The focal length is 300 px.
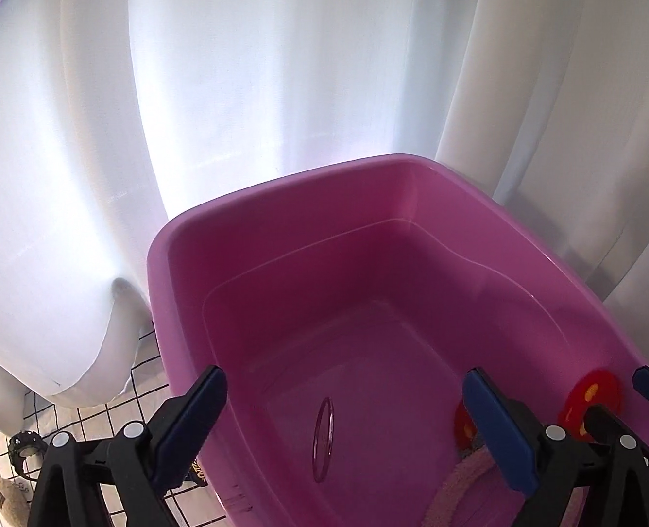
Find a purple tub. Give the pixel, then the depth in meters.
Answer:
(293, 189), 0.209 meters

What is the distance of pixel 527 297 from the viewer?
0.656 ft

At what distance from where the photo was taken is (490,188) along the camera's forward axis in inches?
10.26

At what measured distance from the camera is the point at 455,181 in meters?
0.231

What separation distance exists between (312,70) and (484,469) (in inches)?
15.44

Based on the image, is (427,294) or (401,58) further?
(427,294)

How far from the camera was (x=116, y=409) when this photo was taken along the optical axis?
9.67 inches

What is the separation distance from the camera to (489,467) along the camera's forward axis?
21.7 cm

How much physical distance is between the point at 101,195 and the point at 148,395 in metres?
0.228

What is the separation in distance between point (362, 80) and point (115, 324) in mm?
330

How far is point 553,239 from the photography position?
26.4cm

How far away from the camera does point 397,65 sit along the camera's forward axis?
0.662 ft

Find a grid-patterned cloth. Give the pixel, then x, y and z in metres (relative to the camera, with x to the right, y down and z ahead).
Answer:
[116,421], at (-0.237, 0.168, 0.236)

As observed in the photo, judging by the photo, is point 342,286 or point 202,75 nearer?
point 202,75

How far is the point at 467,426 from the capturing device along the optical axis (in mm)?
239

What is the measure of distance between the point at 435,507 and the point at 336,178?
0.313 meters

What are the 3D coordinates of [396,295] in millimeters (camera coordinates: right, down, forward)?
(84, 37, 341)

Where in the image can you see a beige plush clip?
[9, 499]

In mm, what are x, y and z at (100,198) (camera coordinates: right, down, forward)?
(-141, -43, 145)

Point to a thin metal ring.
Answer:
(324, 439)
